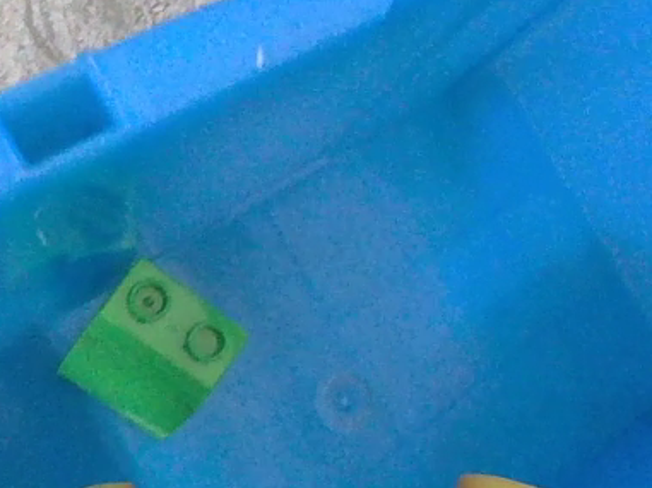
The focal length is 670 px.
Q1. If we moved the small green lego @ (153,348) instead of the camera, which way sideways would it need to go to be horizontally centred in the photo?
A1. right

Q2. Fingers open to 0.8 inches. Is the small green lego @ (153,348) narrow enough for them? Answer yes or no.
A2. no

